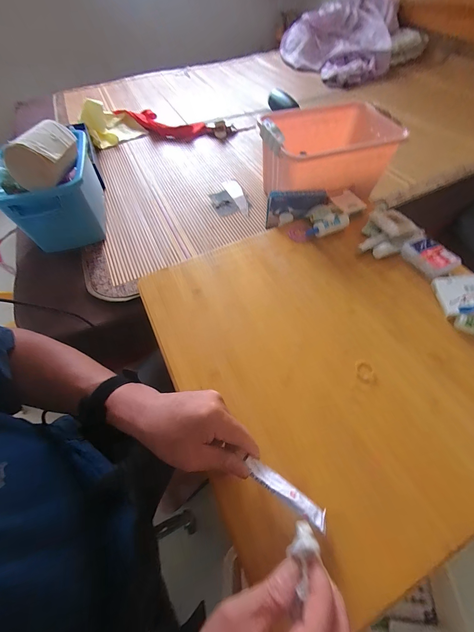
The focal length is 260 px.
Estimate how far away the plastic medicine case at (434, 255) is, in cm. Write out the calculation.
Edges: (407, 241), (451, 273)
Real size ≈ 10.3 cm
Apparent size = √((451 − 407)² + (273 − 241)²) = 54 px
Depth = focal length × real size ÷ apparent size = 260 × 10.3 ÷ 54 = 49.6 cm
